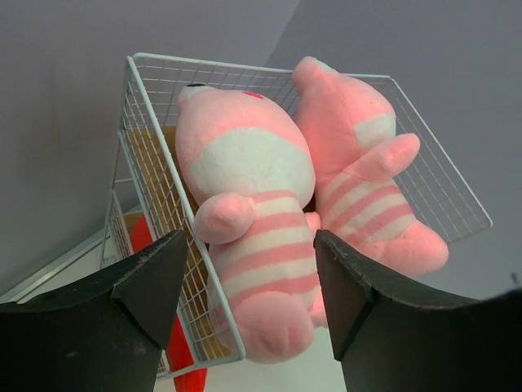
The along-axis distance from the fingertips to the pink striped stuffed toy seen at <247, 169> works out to 5cm.
